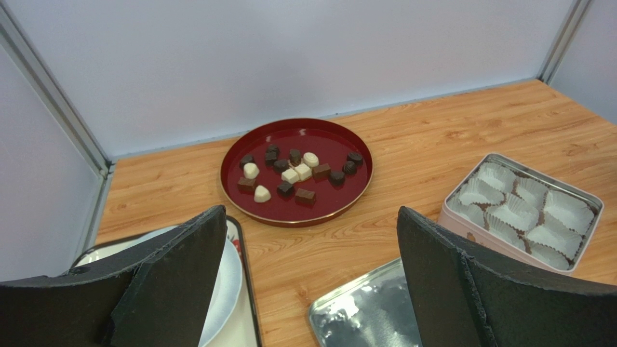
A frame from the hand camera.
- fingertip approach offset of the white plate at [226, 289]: 2.8 inches
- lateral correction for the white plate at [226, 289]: left 4.6 inches
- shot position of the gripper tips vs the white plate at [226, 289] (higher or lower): higher
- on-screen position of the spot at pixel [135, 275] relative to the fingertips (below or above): below
